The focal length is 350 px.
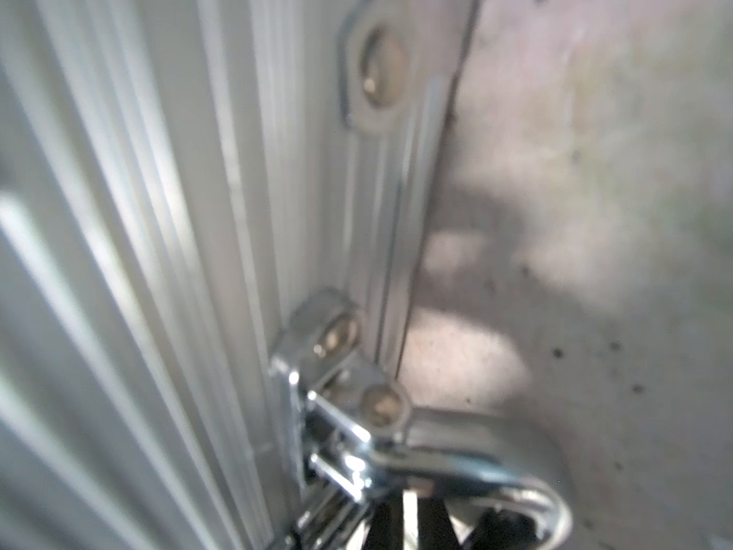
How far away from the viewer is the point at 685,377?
4.0 centimetres

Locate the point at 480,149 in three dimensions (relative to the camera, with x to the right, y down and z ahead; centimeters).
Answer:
(1.6, -1.6, 4.7)

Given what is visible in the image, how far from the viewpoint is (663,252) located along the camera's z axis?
0.122 feet

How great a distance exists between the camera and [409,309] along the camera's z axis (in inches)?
2.69

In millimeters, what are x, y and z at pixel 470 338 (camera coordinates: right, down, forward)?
(19, 11, 61)

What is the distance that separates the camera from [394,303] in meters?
0.065

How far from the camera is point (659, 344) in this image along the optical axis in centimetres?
4.0

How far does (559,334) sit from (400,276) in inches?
1.06

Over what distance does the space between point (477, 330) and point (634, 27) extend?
0.042 metres

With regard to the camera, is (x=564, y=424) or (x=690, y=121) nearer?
(x=690, y=121)

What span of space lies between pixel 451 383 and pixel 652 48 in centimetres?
5.6

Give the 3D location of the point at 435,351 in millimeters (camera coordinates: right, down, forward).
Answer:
(14, 14, 69)

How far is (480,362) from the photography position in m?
0.062

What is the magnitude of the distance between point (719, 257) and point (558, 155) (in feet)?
0.065

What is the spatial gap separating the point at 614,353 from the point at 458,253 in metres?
0.025

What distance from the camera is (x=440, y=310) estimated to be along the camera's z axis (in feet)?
0.208

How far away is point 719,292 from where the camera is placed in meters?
0.035

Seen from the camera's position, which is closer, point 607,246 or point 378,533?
point 607,246

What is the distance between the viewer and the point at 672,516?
4.7 cm
